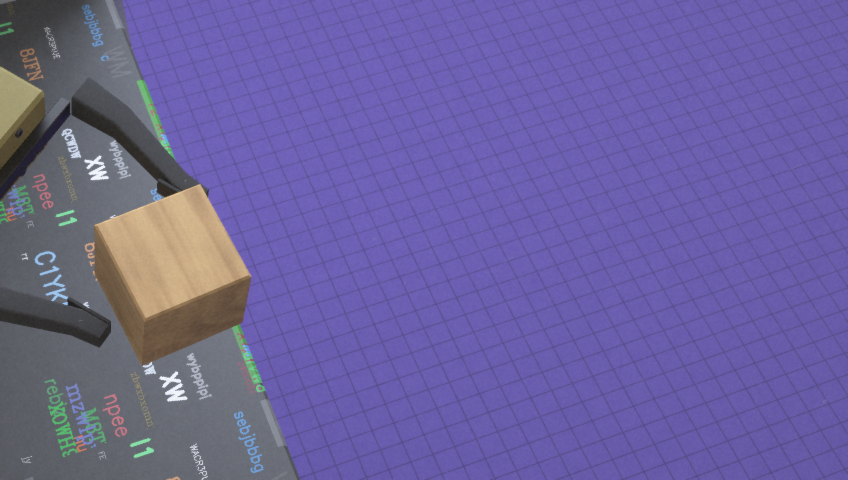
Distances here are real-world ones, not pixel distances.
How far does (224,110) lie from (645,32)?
0.56 m

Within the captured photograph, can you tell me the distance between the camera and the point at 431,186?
6.096ft

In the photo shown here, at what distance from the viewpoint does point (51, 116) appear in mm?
787

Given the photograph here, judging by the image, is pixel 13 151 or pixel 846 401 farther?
pixel 846 401

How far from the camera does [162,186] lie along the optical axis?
78.4 centimetres

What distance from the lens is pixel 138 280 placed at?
730 mm

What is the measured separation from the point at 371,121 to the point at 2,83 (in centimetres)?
116.0

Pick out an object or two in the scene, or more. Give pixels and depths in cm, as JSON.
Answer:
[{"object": "cube", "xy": [171, 274], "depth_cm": 73.5}]

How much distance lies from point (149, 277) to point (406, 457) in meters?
0.94

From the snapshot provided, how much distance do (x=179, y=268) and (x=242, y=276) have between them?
3.0 centimetres

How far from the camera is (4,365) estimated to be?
0.95 meters

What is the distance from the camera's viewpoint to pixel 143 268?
73.4 cm

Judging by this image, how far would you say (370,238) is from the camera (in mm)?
1811

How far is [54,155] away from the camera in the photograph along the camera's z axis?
1053 millimetres

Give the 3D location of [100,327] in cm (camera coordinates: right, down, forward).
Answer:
(-15.7, 4.2, 73.9)

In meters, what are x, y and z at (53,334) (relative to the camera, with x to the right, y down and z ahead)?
(-0.235, 0.060, 0.969)

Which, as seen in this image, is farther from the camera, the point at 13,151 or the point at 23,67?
the point at 23,67

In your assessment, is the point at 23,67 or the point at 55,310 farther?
the point at 23,67
